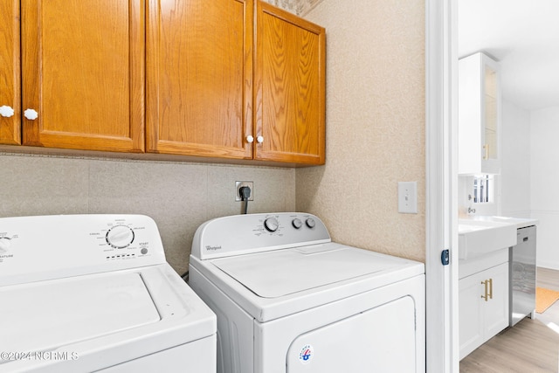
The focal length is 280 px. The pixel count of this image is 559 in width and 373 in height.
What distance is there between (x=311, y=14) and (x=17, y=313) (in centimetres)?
196

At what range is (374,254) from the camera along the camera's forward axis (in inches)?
50.0

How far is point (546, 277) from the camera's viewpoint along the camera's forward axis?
3.84m

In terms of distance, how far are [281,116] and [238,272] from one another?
805 mm

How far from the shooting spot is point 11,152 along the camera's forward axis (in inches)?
43.4

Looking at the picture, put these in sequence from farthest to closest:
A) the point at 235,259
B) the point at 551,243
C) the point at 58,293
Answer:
the point at 551,243 > the point at 235,259 > the point at 58,293

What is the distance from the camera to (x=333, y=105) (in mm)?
1584

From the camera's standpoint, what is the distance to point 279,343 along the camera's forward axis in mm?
723

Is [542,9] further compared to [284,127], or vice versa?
[542,9]

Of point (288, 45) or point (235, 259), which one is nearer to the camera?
point (235, 259)

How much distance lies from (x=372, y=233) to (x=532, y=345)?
2.08 m

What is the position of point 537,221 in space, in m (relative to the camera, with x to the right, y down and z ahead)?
(2.37, 0.32, 2.58)

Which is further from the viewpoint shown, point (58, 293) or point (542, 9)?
point (542, 9)

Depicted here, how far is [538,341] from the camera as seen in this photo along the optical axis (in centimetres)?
229

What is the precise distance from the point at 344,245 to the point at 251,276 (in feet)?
2.29

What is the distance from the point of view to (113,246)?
1.06 m

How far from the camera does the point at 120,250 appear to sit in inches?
42.0

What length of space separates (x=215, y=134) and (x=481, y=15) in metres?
2.33

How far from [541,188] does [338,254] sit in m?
4.95

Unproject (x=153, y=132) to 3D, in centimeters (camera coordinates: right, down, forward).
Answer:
(-49, -21, 108)

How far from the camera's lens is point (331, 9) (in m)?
1.60

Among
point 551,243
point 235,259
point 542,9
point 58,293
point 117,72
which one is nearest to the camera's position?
point 58,293

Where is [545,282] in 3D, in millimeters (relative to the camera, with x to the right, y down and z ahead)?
(3447, 1245, 3631)
